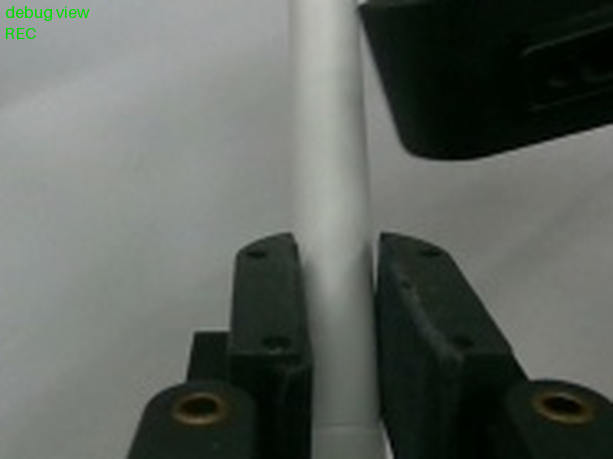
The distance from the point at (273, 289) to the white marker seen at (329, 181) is 23 mm.
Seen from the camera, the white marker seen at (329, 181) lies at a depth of 102 mm.
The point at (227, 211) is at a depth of 213 mm.
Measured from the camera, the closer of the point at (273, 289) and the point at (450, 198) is the point at (273, 289).
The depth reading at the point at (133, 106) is 243 mm.
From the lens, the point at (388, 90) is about 103 mm away.
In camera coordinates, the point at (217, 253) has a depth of 202 mm.
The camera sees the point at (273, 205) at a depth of 217 mm.
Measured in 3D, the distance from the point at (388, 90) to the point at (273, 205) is 117 mm.
